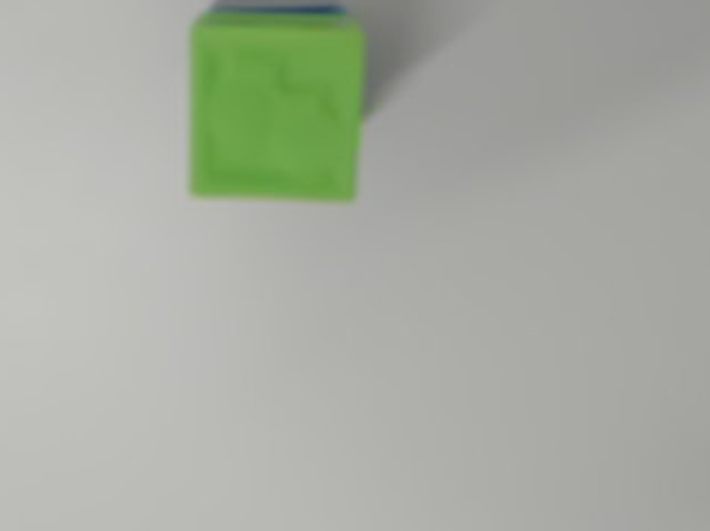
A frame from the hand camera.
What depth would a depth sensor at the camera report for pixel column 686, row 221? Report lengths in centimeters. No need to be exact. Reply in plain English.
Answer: Around 49 centimeters.
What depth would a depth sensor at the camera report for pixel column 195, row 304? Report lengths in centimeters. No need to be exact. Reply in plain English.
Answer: Around 48 centimeters.
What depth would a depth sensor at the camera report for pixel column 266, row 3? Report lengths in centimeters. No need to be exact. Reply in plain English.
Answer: Around 45 centimeters.
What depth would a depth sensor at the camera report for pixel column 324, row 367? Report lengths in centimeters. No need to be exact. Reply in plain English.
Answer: Around 50 centimeters.
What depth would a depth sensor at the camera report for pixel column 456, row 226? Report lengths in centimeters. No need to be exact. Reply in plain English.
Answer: Around 48 centimeters.
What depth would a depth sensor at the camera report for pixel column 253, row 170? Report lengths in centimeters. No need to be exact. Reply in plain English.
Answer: Around 36 centimeters.
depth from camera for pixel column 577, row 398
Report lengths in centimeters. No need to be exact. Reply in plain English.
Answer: Pixel column 577, row 398 sits about 51 centimeters away.
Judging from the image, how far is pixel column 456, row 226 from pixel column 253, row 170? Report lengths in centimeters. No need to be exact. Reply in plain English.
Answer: Roughly 14 centimeters.
